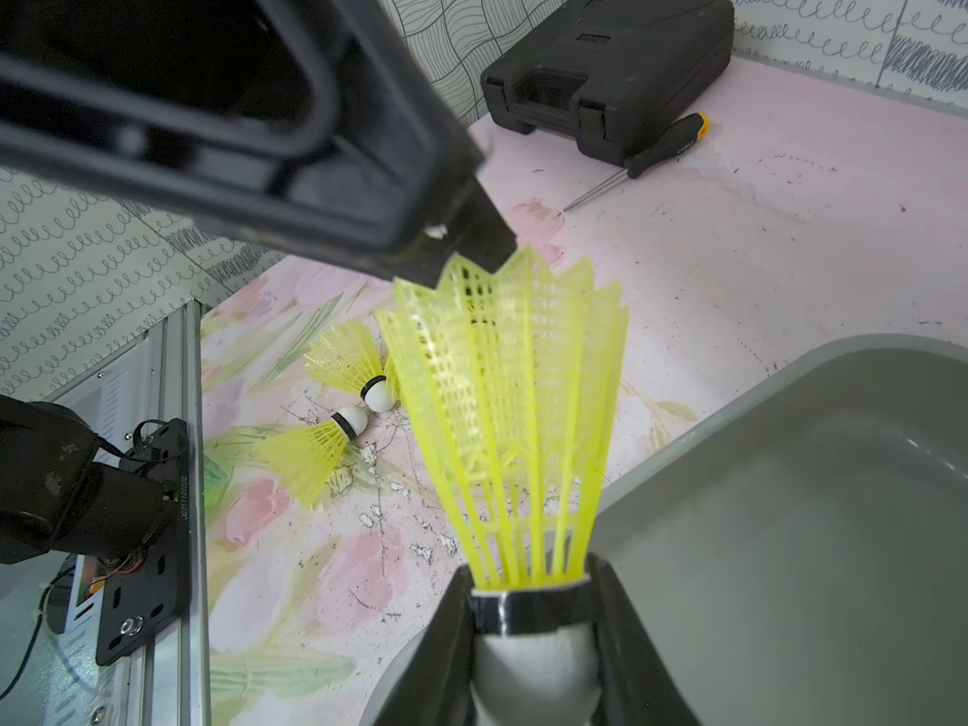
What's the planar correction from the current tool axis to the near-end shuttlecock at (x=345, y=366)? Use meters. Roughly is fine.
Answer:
The in-plane displacement from the gripper axis to the near-end shuttlecock at (x=345, y=366) amounts to 0.16 m to the left and 0.08 m down.
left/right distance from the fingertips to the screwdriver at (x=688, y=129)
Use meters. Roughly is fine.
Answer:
The left-right offset of the screwdriver at (x=688, y=129) with respect to the end effector is 0.15 m to the right.
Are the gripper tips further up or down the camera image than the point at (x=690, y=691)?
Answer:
The gripper tips are further up in the camera image.
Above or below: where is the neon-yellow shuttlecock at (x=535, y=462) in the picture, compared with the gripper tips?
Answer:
In the picture, the neon-yellow shuttlecock at (x=535, y=462) is above the gripper tips.
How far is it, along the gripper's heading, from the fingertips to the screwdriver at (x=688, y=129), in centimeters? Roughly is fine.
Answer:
Counting only the direction the gripper points, the screwdriver at (x=688, y=129) is ahead of the jaw tips by 38 cm.
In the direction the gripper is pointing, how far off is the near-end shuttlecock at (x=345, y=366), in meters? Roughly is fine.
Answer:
Along the gripper's pointing direction, the near-end shuttlecock at (x=345, y=366) lies ahead of the fingertips by 0.25 m.
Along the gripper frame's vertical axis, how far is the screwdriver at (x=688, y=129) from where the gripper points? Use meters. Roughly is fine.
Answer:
The up/down move of the end effector in its own frame that lines it up with the screwdriver at (x=688, y=129) is 0.09 m up.
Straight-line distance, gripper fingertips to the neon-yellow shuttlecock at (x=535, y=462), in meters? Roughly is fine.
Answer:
The neon-yellow shuttlecock at (x=535, y=462) is located 0.04 m from the end effector's fingertips.
